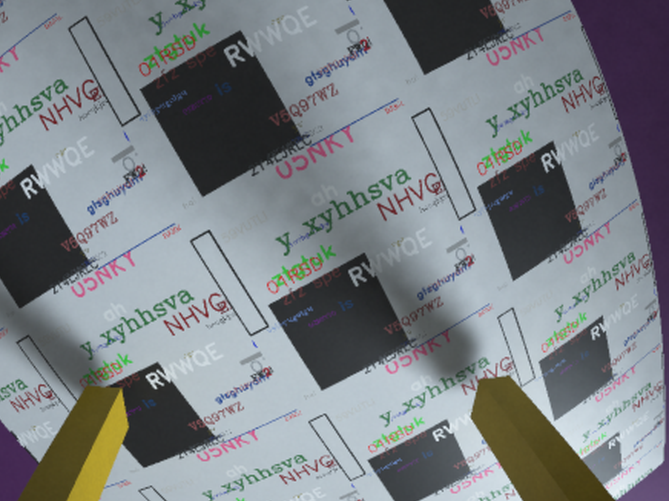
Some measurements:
Prompt: Given 0.04 m, is the point at <143, 95> nearer the camera than that? Yes or no?
Response: No.

Prompt: In the actual world, the point at <247, 92> is how far from the point at <562, 157>? In m, please. Digits only.
Response: 0.086

Prompt: Depth reading at the point at <247, 92>? In m, please. Digits only.
Response: 0.098

